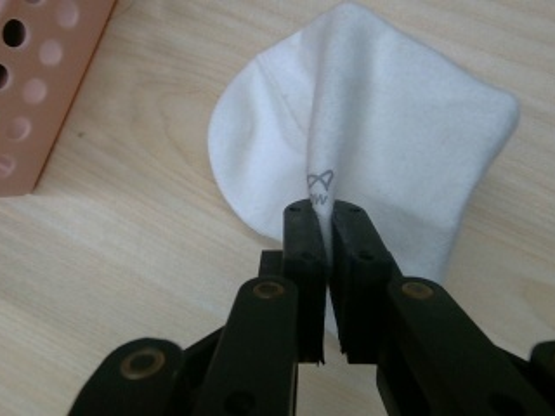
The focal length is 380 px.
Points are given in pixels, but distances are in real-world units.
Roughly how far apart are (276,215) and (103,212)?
76mm

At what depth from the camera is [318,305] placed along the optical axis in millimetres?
80

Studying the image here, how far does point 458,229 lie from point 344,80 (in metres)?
0.064

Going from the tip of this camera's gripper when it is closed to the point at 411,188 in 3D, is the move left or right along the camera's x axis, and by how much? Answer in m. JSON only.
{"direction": "right", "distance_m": 0.032}

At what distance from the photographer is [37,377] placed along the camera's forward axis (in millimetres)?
164

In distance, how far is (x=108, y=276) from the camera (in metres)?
0.158

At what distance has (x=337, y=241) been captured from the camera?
9.1 cm

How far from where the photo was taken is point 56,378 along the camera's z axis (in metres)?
0.162

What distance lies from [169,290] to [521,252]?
0.136 meters

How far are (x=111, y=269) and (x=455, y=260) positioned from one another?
0.136 m

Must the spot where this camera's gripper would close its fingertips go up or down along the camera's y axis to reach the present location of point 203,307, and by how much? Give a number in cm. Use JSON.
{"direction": "down", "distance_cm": 3.2}

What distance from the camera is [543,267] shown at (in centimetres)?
13.4

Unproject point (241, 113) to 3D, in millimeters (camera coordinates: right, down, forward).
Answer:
(-12, -33, 133)

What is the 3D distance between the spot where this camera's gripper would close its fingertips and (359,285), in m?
0.036

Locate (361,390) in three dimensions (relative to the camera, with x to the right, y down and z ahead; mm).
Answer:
(33, 71, 145)

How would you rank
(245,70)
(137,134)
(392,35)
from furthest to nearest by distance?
(137,134)
(245,70)
(392,35)

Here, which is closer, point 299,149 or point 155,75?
point 299,149

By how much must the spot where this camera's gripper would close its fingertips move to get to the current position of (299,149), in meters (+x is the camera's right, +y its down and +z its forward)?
(-0.005, -0.028, 0.015)

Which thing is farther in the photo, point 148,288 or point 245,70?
point 148,288

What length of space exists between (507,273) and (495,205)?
1.00 inches

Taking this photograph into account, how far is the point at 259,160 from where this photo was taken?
0.435 feet

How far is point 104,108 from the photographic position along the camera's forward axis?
15.6 cm

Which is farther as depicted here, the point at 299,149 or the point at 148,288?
the point at 148,288

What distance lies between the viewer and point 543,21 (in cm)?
13.3

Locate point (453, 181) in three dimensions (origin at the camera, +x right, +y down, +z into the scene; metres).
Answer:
(0.056, -0.008, 0.117)

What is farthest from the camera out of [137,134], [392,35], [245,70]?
[137,134]

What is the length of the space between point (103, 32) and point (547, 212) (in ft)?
0.610
